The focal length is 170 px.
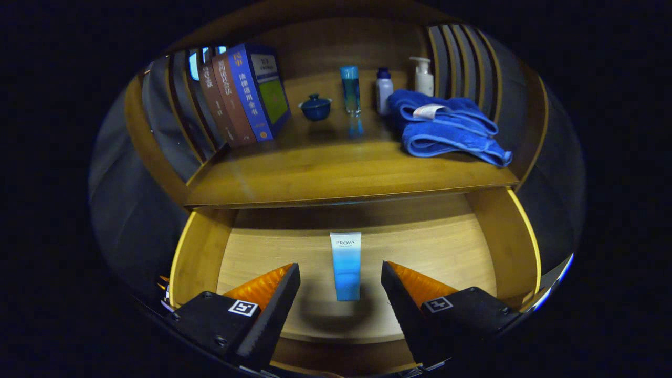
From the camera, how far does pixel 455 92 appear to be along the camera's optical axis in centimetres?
24.2

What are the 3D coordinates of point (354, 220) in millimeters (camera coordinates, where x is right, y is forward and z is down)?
(24, 285, 47)

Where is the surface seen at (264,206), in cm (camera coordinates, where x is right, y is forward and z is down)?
(-8.5, 18.1, 1.4)

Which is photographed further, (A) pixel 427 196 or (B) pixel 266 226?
(B) pixel 266 226

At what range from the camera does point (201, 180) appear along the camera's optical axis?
9.27 inches

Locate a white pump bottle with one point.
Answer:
[423, 76]

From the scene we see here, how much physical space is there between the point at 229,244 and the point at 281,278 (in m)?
0.232

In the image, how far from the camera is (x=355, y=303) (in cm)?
18.5

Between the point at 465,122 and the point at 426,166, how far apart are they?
0.097m

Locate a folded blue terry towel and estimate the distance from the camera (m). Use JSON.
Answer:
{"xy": [446, 134], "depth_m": 0.172}

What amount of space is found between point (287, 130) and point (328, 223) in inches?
9.14

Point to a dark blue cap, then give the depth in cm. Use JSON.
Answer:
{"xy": [383, 73], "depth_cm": 25.8}

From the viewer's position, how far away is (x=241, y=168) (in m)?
0.244

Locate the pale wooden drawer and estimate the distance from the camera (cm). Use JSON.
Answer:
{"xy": [202, 252], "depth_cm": 19.5}

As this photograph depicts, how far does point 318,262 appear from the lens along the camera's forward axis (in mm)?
239

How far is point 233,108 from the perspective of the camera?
0.239m

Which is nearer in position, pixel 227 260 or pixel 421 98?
pixel 421 98

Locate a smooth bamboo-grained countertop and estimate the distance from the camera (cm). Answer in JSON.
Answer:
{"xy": [315, 173], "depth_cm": 20.7}

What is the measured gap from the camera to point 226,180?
0.225m

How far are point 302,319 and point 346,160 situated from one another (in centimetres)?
25.9

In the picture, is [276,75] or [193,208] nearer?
[193,208]

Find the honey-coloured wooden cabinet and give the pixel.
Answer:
(157, 157)

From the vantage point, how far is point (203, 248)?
0.657ft
